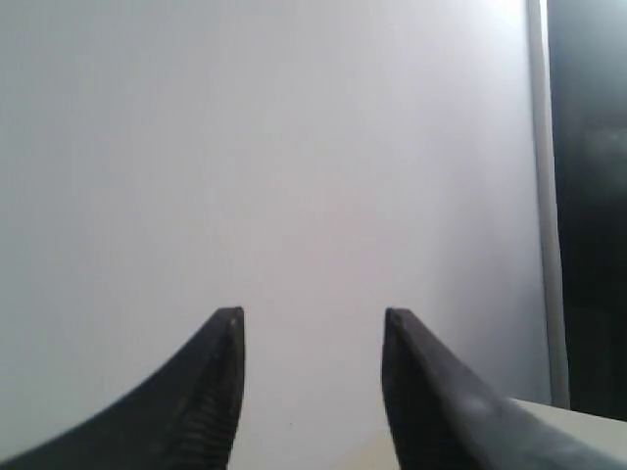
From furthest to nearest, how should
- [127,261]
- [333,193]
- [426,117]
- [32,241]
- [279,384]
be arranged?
1. [426,117]
2. [333,193]
3. [279,384]
4. [127,261]
5. [32,241]

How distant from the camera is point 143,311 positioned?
14.31 inches

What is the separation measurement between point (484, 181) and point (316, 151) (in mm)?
426

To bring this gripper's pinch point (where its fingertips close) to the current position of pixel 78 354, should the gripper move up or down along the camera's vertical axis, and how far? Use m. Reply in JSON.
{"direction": "down", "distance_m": 0.064}

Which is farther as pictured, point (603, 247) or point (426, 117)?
point (603, 247)

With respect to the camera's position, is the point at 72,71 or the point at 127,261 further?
the point at 127,261

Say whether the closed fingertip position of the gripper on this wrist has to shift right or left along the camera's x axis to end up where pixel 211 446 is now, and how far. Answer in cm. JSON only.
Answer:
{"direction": "left", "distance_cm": 1.9}

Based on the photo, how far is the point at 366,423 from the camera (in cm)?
57.7

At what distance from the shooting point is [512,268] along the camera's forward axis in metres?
0.910

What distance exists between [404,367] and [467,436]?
0.098ft

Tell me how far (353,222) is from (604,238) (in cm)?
72.4

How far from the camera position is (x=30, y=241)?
0.306 m

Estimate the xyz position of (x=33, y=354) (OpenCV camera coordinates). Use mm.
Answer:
(-176, 90, 309)

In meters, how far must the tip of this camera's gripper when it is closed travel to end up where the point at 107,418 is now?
0.058

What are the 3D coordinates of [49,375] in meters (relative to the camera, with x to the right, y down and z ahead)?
(-0.170, 0.105, 0.316)

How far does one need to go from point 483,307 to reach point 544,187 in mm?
359

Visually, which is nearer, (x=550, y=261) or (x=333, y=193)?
(x=333, y=193)

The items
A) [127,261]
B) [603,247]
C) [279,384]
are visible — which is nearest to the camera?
[127,261]

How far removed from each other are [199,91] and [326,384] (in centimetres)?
32.9

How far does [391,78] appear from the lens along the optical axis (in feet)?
2.044

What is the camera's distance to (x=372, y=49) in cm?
59.2

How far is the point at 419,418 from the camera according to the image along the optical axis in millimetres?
87

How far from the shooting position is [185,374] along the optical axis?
0.083 metres

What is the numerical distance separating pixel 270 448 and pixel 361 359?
0.496 feet

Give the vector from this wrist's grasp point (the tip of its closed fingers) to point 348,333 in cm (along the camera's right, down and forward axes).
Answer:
(4.0, 10.5, 43.1)

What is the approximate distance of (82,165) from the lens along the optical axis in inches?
12.97

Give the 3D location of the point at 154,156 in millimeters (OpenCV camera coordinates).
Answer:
(-120, -43, 369)
